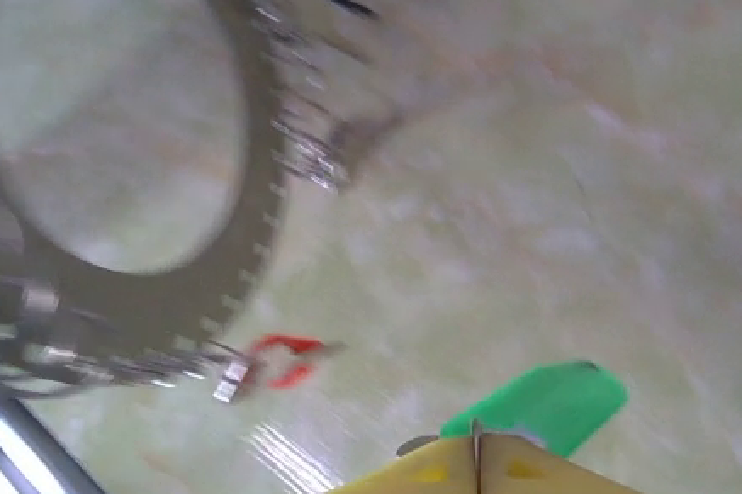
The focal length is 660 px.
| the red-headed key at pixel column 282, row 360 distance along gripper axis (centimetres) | 17 |
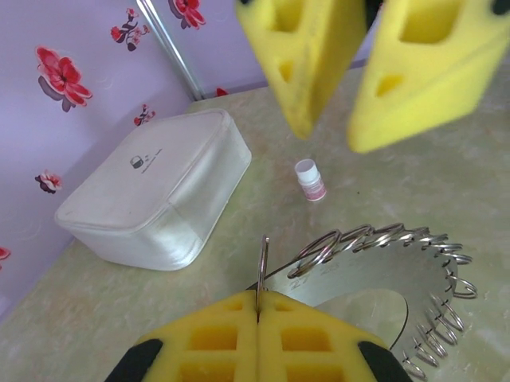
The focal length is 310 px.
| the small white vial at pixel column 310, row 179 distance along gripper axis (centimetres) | 27 |
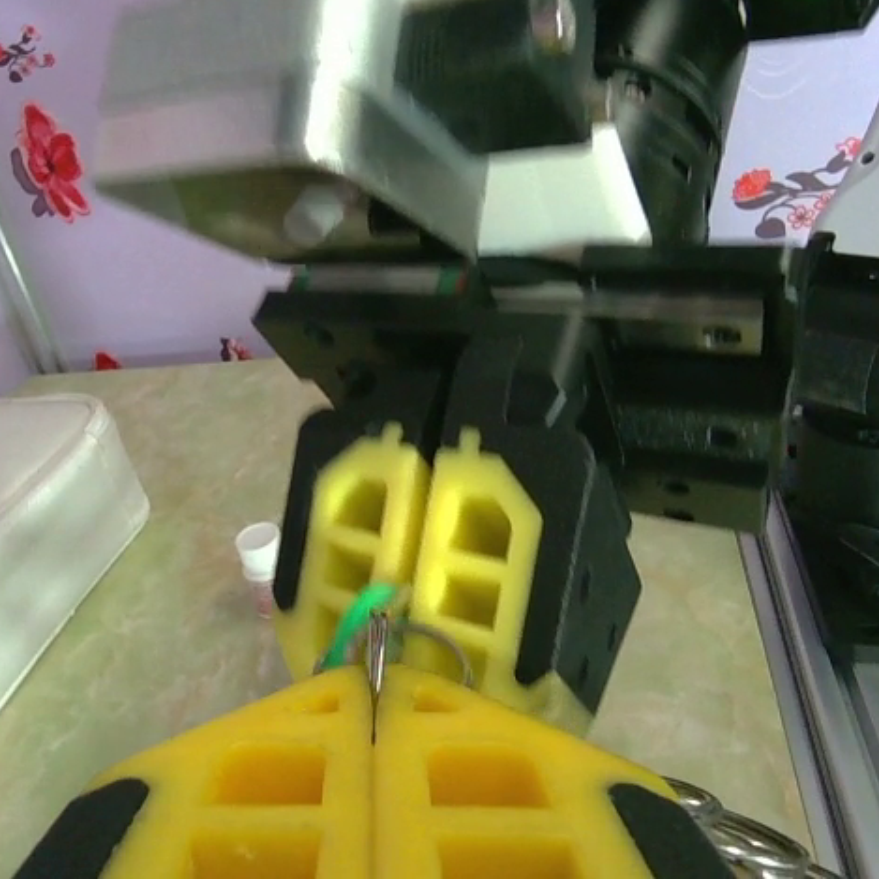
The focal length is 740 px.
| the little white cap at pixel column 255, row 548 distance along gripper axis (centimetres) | 25 |
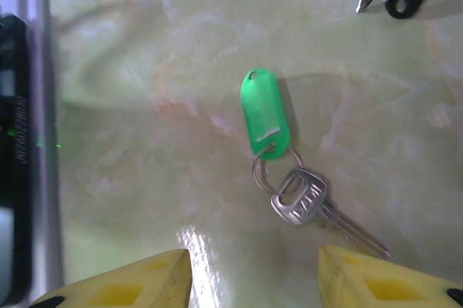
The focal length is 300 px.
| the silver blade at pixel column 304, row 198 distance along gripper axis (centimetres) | 4 |
